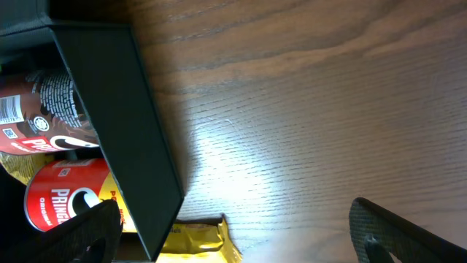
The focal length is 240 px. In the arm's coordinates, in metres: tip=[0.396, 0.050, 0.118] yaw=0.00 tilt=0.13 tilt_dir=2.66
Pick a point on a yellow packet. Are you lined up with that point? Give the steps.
Yellow packet: at (198, 242)
Going straight down, the gripper lands at: (248, 117)
Offset right in the image ~ -0.049 m
Offset up in the image ~ -0.138 m
Image right, in the arm's axes = (cos(yaw), sin(yaw)) = (cos(0.00), sin(0.00)) = (1.000, 0.000)
Image up, in the arm's axes = (-sin(yaw), cos(yaw)) = (0.000, 1.000)
Move = offset right * image right + offset up * image up = -0.049 * (1.000, 0.000) + (-0.138) * (0.000, 1.000) = (-0.049, -0.138) m
New position = tip + move = (0.396, 0.050) + (-0.049, -0.138) = (0.347, -0.088) m
Distance to move = sqrt((-0.049)**2 + (-0.138)**2) = 0.146 m
Lined up (within 0.02 m)? 0.146 >= 0.02, so no
